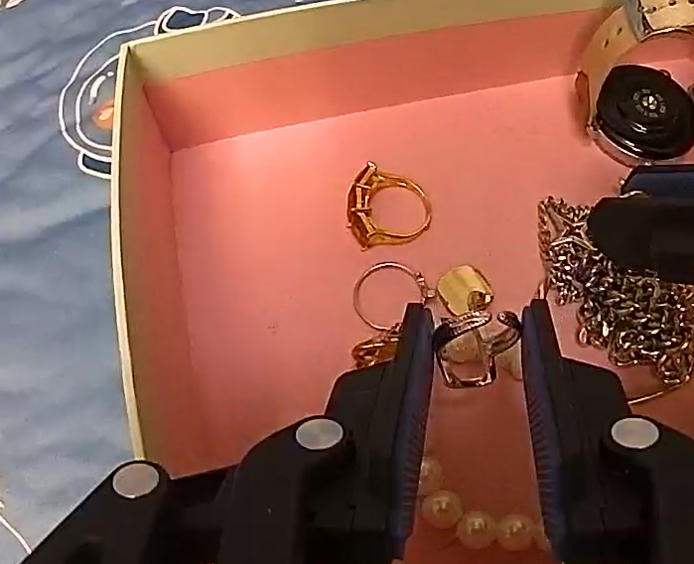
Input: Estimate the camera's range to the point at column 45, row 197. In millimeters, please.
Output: Looks like 182 mm.
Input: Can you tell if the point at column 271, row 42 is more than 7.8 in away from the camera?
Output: no
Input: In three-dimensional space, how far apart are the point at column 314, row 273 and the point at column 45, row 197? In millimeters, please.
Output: They're about 94 mm apart.
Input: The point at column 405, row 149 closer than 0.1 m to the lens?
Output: no
